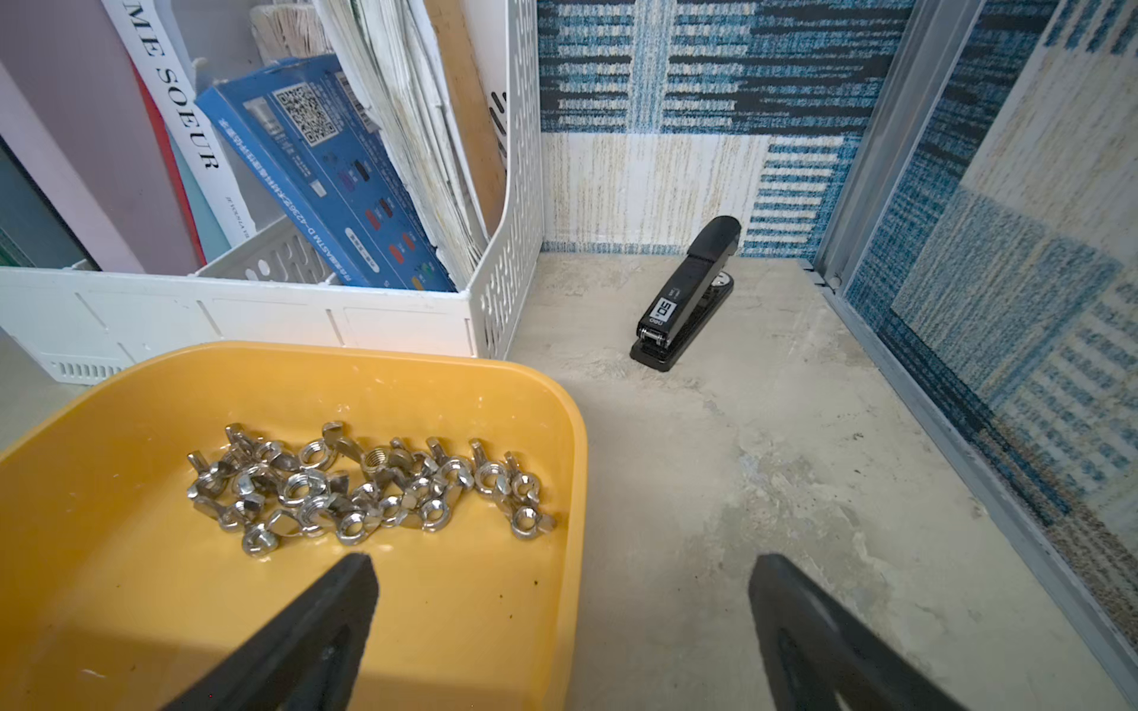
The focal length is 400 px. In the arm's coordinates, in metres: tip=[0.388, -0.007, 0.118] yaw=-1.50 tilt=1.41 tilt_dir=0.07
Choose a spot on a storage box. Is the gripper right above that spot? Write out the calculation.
Storage box: pixel (136, 593)
Where the gripper would land: (563, 644)
Gap right in the image ≈ -0.203 m
Gap up in the image ≈ 0.042 m
Image right, in the arm's axes = (cos(yaw), sin(yaw)) = (cos(-1.50), sin(-1.50)) = (0.071, -0.997)
Image up, in the arm's axes = (-sin(yaw), cos(yaw)) = (0.997, 0.071)
Move = gap right × image right + gap up × image up = -0.203 × (0.071, -0.997) + 0.042 × (0.997, 0.071) = (0.027, 0.205) m
New position = tip + move = (0.388, -0.007) + (0.027, 0.205) = (0.415, 0.198) m
Length of the move = √(0.027² + 0.205²) = 0.207 m
Lined up (within 0.02 m)? 0.207 ≥ 0.02, so no
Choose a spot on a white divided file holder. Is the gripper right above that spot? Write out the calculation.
White divided file holder: pixel (92, 322)
Where the gripper would land: (563, 644)
Gap right in the image ≈ -0.296 m
Gap up in the image ≈ 0.164 m
Image right, in the arm's axes = (cos(yaw), sin(yaw)) = (cos(-1.50), sin(-1.50)) = (0.071, -0.997)
Image up, in the arm's axes = (-sin(yaw), cos(yaw)) = (0.997, 0.071)
Move = gap right × image right + gap up × image up = -0.296 × (0.071, -0.997) + 0.164 × (0.997, 0.071) = (0.142, 0.307) m
New position = tip + move = (0.388, -0.007) + (0.142, 0.307) = (0.530, 0.300) m
Length of the move = √(0.142² + 0.307²) = 0.338 m
Lined up (within 0.02 m)? 0.338 ≥ 0.02, so no
